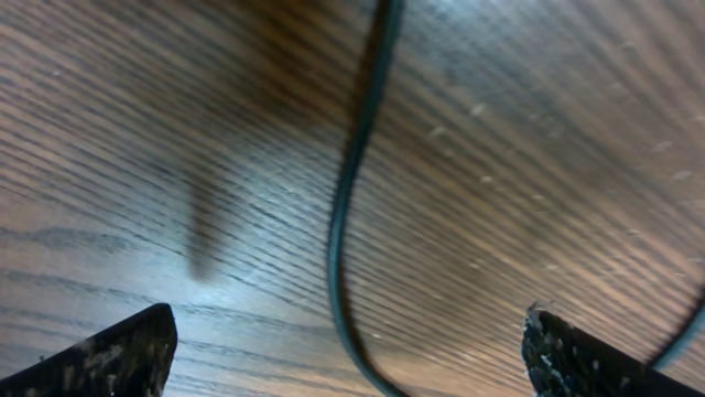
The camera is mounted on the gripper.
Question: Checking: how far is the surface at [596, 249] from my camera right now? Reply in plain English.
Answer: 11.1 cm, roughly.

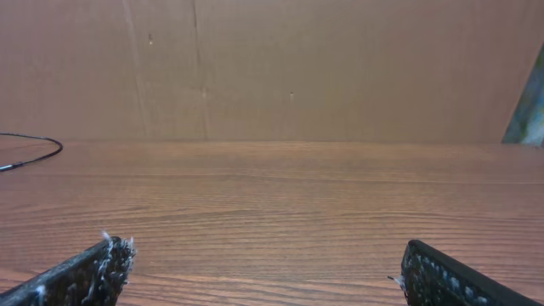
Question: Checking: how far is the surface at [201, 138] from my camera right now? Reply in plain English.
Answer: 65.5 cm, roughly.

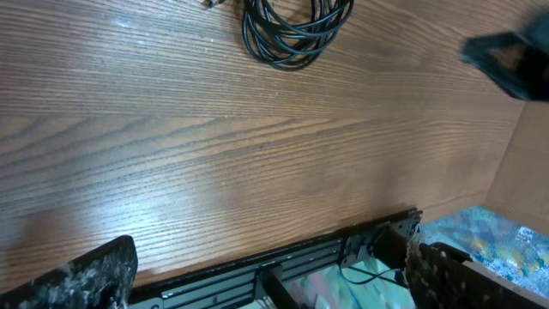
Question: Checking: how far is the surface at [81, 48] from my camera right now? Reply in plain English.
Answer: 22.5 cm, roughly.

